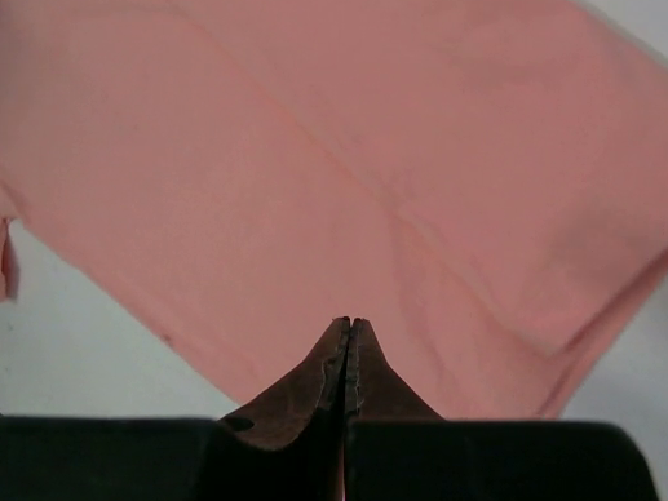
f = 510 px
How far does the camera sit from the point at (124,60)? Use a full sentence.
The point at (124,60) appears at a camera distance of 35.5 cm.
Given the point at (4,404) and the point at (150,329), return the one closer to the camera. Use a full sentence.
Of the point at (4,404) and the point at (150,329), the one in front from the camera's view is the point at (150,329).
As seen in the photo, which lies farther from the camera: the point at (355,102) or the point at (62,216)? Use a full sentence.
Of the two, the point at (355,102) and the point at (62,216), the farther is the point at (62,216).
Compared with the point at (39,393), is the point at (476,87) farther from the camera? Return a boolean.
false
